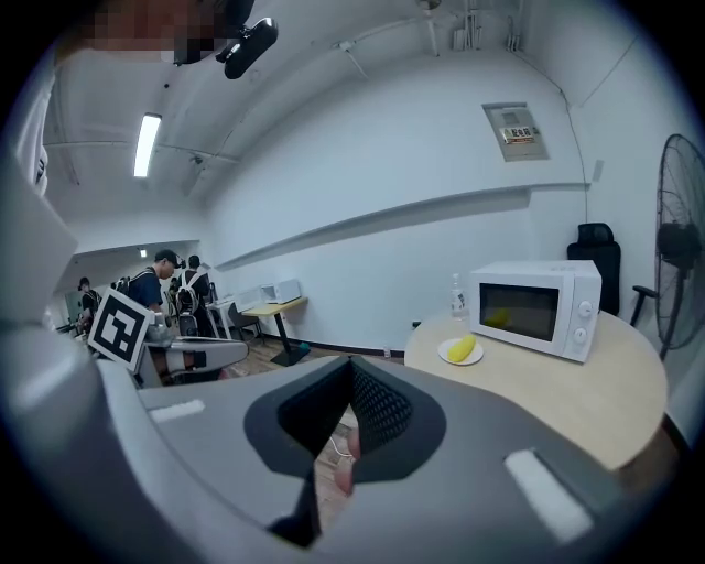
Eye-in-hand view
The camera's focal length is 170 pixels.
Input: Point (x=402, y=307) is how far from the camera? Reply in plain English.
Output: 1.55 meters from the camera.
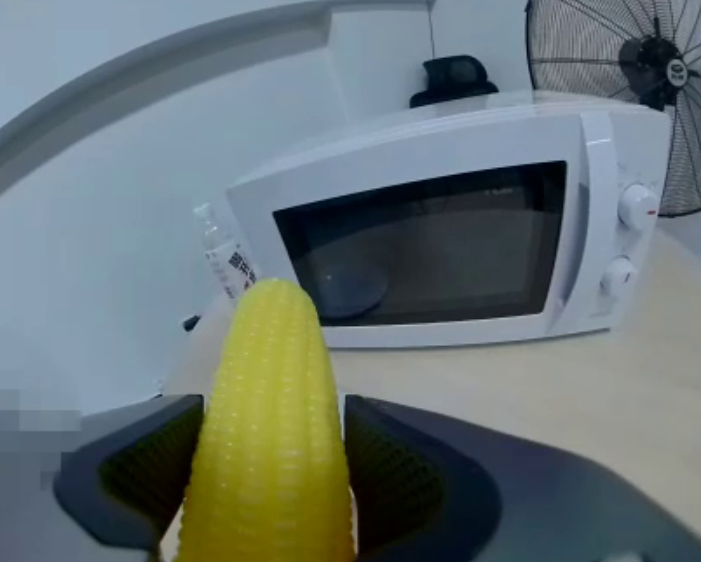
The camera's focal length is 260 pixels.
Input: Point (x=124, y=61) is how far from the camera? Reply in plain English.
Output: 0.49 meters from the camera.
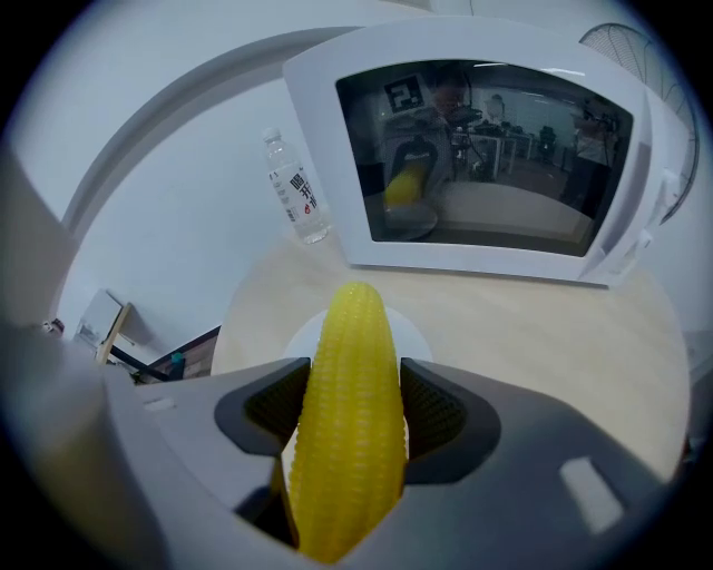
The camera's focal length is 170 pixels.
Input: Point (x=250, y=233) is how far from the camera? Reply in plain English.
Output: 0.89 meters from the camera.
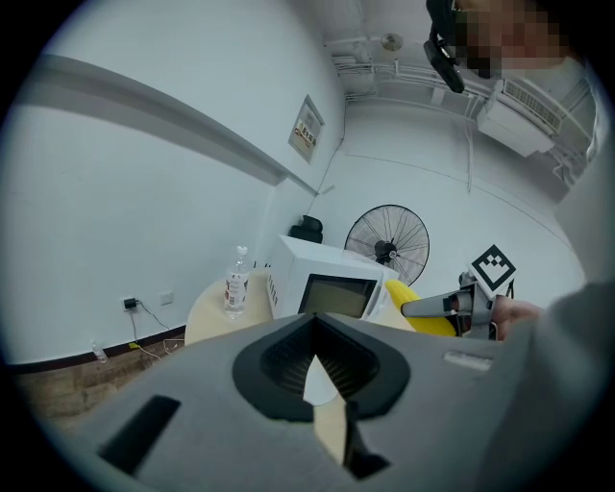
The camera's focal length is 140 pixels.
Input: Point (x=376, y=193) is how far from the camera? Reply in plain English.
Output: 1.60 meters from the camera.
